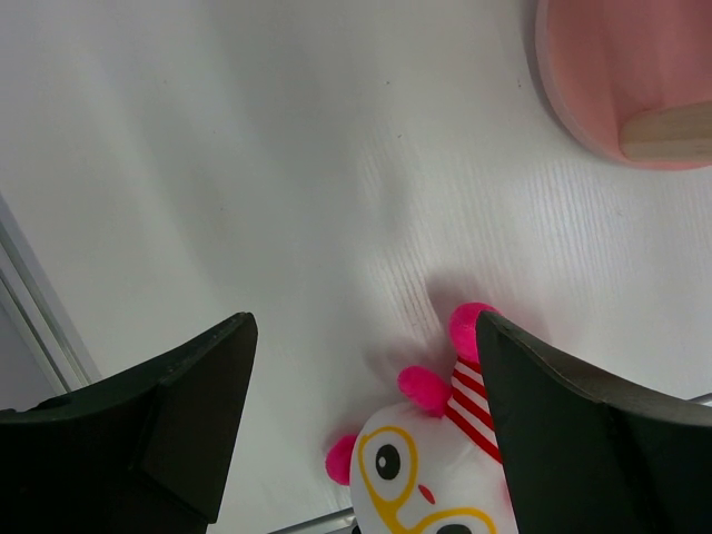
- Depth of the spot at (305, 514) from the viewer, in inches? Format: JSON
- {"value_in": 14.0}
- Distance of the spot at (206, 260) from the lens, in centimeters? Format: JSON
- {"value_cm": 30.1}
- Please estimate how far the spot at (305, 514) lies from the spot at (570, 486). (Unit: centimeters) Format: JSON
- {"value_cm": 33.2}
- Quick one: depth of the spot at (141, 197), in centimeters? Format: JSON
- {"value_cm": 28.9}
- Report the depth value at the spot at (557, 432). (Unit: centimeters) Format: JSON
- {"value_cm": 8.5}
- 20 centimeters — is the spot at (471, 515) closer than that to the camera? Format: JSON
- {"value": false}
